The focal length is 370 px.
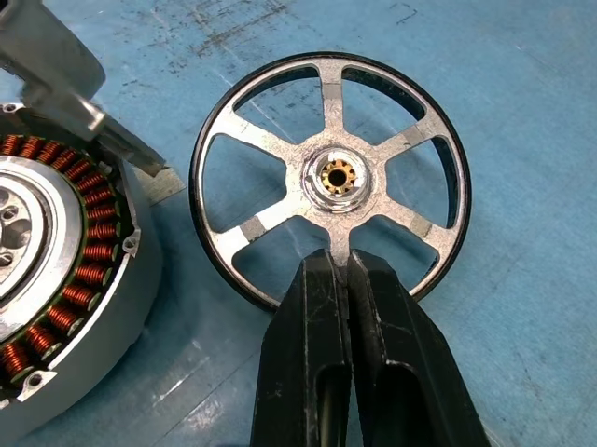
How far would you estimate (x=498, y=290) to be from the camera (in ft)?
0.407

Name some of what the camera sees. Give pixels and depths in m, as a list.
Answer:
- spoked rotor [330,177]: 0.104 m
- housing [56,278]: 0.093 m

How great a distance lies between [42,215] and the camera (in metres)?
0.100

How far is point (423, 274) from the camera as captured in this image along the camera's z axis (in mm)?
126

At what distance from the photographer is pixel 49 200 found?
0.336ft

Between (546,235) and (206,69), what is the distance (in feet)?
0.515

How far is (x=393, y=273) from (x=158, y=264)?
6.8 centimetres

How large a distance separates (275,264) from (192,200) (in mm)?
39

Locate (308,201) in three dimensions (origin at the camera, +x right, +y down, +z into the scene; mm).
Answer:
(4, -6, 102)

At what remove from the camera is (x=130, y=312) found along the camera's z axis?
95 mm

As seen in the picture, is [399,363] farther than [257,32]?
No

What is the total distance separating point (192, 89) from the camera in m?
0.162

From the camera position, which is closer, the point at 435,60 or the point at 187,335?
the point at 187,335

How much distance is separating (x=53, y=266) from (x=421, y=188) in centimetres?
12.3

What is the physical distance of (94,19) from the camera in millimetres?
182

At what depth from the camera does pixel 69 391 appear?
8.7 cm

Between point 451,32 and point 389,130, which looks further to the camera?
point 451,32

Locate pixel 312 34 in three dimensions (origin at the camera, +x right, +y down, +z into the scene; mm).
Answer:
(9, -95, 183)
